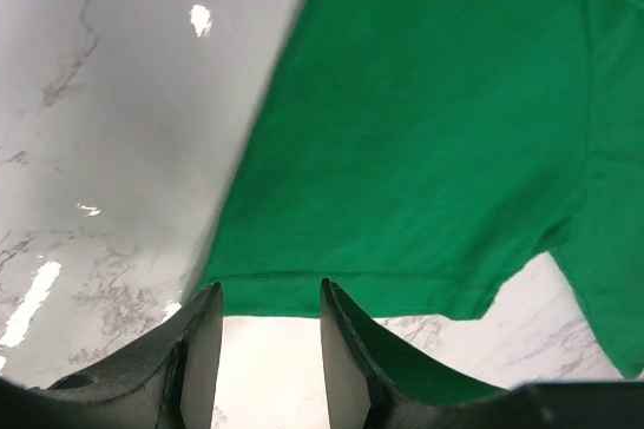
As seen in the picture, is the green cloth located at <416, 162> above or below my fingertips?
above
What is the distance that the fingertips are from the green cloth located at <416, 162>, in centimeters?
7.4 cm
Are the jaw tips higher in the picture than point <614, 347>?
yes
